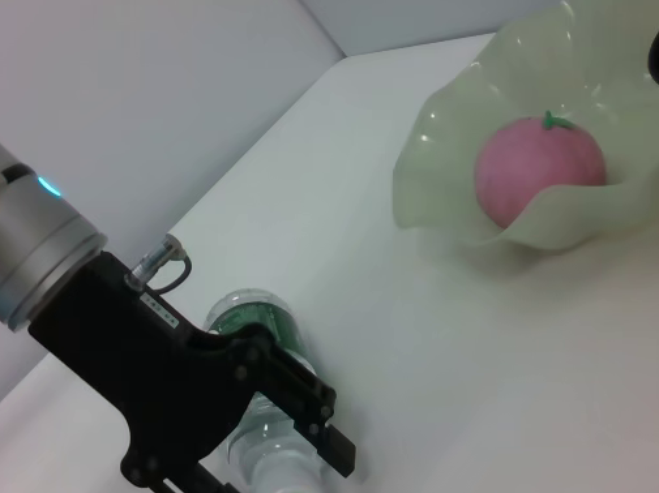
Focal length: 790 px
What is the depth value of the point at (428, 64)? 72.4 cm.
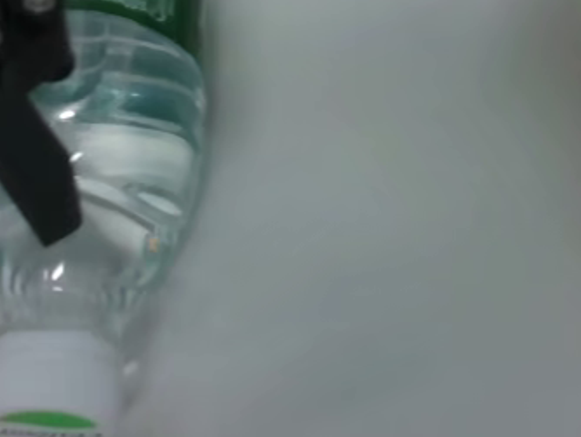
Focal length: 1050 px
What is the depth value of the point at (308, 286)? 27.9 cm.
